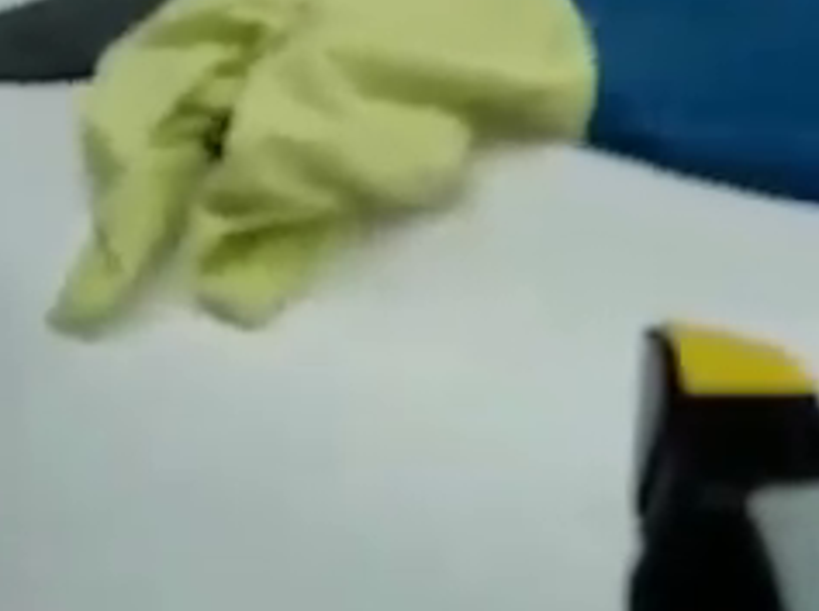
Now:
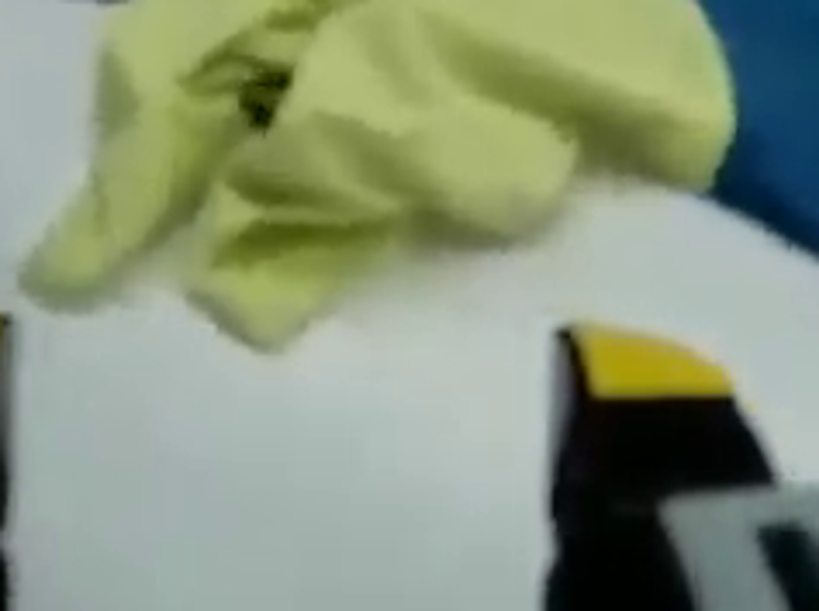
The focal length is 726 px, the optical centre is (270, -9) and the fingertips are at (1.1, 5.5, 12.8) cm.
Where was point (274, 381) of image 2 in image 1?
[262, 353]
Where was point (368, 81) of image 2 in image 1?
[292, 107]
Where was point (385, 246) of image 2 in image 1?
[330, 231]
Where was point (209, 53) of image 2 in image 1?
[169, 108]
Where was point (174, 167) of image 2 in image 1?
[160, 206]
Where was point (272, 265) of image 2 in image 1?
[246, 262]
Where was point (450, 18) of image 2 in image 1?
[357, 45]
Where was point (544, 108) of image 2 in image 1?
[440, 102]
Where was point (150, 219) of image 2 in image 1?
[147, 249]
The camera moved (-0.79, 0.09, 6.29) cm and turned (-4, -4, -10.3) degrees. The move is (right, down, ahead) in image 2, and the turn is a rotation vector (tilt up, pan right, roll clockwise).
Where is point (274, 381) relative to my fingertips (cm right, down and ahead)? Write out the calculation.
Same point in image 1: (262, 353)
Lens distortion: large, but it mostly cancels out here
With the camera's turn undone = (262, 353) rotated by (4, 4, 10.3) degrees = (254, 289)
Shift in y = 289 - 381 = -92 px
Pixels from centre = 289 - (-9) = 298 px
Depth = (focal length · move down - pixels from centre · move ahead) / shift = (726 · 0.09 - 298 · 6.29) / (-92) = (65.34 - 1874.42) / (-92) = -1809.08 / (-92) = 19.7 cm
Right of the camera ≈ 0.1 cm
Down from the camera ≈ 11.8 cm
From the fingertips = (right, down, depth) - fingertips = (0.1, 11.8, 19.7) - (1.1, 5.5, 12.8) = (-1.0, 6.3, 6.9) cm
Is that point where the fingertips would close? no
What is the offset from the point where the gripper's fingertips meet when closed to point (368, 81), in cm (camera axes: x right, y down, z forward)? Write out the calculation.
Same point in image 1: (292, 107)
Lens distortion: small
With the camera's turn undone = (292, 107) rotated by (4, 4, 10.3) degrees = (326, 63)
Shift in x = 326 - 368 = -42 px
Pixels from centre = 326 - 270 = 56 px
Depth = (focal length · move right - pixels from centre · move ahead) / shift = (726 · (-0.79) - 56 · 6.29) / (-42) = (-573.54 - 352.24) / (-42) = -925.78 / (-42) = 22.0 cm
Right of the camera = (x - centre x) · depth / focal length = (368 - 270) · 22.0 / 726 = 3.0 cm
Down from the camera = (y - centre y) · depth / focal length = (81 - (-9)) · 22.0 / 726 = 2.7 cm
From the fingertips = (right, down, depth) - fingertips = (3.0, 2.7, 22.0) - (1.1, 5.5, 12.8) = (1.9, -2.8, 9.2) cm
Is that point where the fingertips would close? no
